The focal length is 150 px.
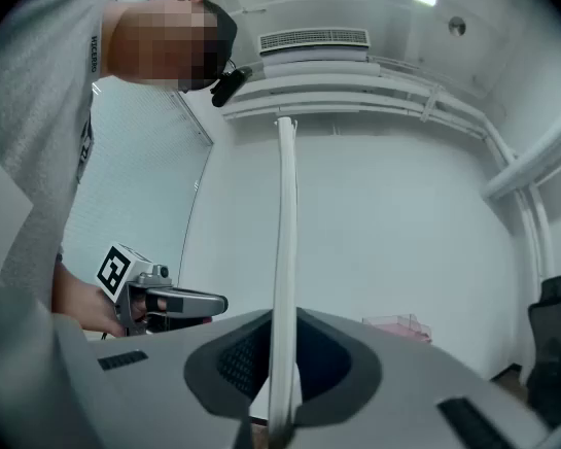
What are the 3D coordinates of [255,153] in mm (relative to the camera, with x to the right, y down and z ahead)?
(-228, -651, 1367)

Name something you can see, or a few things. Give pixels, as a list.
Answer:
- notebook (285, 233)

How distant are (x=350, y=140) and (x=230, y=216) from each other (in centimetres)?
123.0

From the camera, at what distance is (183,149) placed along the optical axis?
89.2 cm

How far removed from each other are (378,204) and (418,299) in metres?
0.735

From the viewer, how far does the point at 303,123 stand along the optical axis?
4.586 ft

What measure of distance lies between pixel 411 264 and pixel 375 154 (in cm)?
91.6

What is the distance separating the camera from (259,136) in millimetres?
1433

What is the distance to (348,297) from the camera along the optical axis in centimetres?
88.0

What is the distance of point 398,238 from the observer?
3.019ft

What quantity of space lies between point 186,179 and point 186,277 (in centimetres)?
64.3

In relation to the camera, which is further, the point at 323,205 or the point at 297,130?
the point at 297,130

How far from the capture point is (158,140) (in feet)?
2.309

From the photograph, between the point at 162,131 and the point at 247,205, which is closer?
the point at 162,131

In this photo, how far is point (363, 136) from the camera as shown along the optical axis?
4.017 ft

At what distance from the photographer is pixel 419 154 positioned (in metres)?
1.047

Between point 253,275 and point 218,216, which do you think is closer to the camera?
point 253,275

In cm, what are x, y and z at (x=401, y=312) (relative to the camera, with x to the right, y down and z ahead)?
(81.0, 57.7, 77.4)
